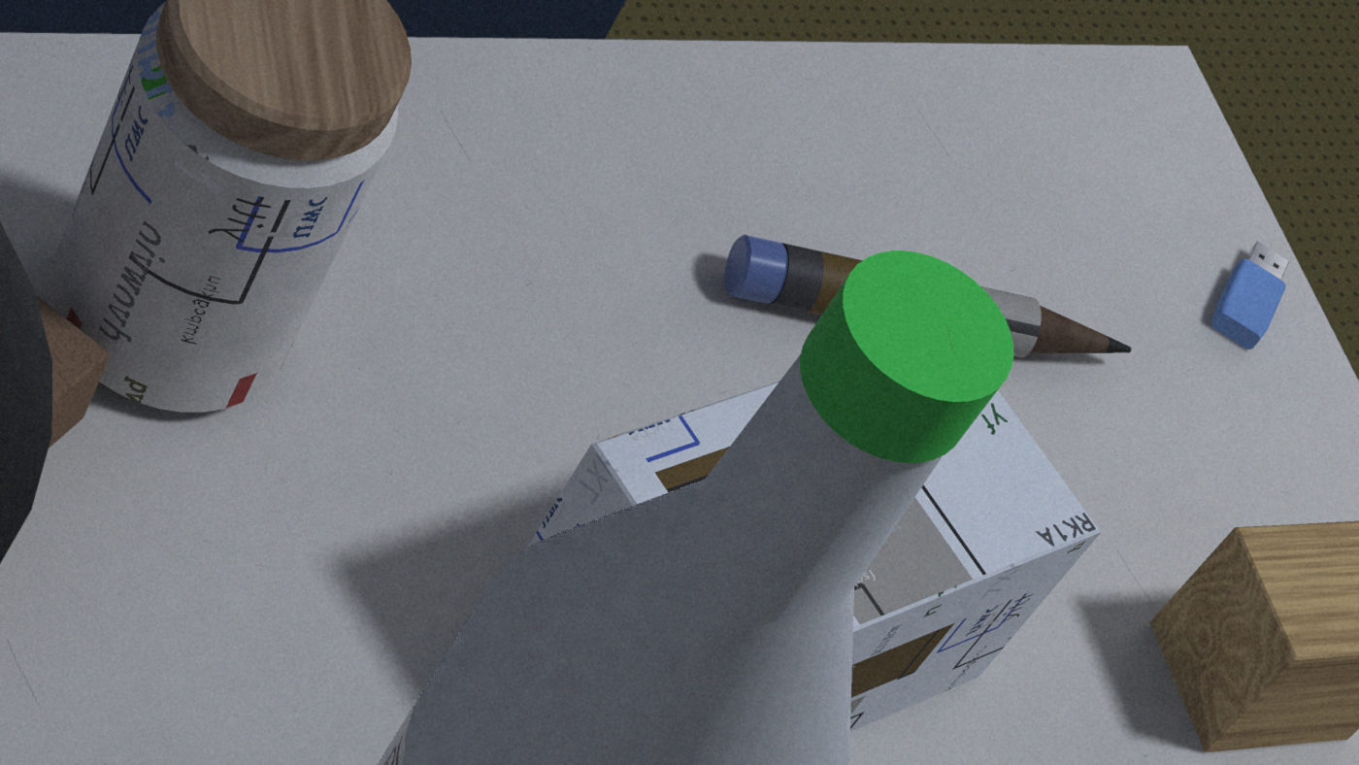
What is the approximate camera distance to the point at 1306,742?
3.030 ft

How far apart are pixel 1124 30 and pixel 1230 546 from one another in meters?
1.388

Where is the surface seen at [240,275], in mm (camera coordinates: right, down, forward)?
(-105, -26, 795)

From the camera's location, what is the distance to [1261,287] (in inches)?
40.21

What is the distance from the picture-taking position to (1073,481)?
952mm

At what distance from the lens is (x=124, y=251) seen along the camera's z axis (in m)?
0.800

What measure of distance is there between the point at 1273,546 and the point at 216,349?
0.290 m

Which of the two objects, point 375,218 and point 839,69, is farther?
point 839,69

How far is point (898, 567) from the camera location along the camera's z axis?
80.7cm

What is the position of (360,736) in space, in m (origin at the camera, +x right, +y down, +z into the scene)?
(-0.078, 0.086, 0.806)

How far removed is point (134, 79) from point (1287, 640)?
33.5cm

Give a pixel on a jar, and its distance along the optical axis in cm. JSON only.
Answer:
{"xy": [226, 190], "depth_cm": 77.2}

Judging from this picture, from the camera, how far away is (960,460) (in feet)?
2.744

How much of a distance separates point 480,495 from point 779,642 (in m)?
0.308

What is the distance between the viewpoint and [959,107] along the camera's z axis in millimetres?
1030

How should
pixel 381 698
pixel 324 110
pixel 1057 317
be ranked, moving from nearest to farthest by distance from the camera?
pixel 324 110 < pixel 381 698 < pixel 1057 317

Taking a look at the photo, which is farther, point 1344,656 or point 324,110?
point 1344,656

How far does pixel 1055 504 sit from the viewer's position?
0.840 m
